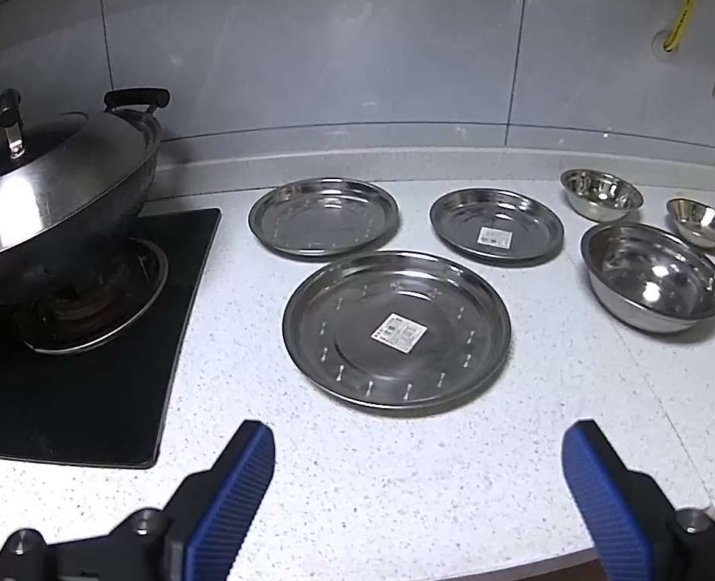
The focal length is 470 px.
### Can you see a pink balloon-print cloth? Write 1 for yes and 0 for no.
0

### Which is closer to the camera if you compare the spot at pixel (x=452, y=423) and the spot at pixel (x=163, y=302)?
spot at pixel (x=452, y=423)

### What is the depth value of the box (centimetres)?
box not found

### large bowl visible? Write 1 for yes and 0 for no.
1

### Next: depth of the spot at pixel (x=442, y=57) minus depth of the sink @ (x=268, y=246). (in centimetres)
no sink in this image

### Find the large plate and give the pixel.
(x=397, y=331)

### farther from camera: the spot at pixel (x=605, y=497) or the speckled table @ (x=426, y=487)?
speckled table @ (x=426, y=487)

